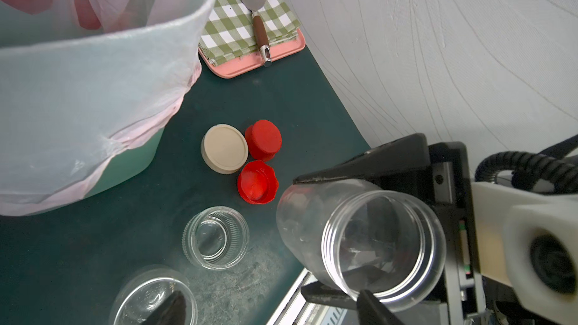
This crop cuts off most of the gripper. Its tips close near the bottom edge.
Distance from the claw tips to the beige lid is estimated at 29.5 centimeters.
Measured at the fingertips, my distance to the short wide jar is 25.6 centimeters.
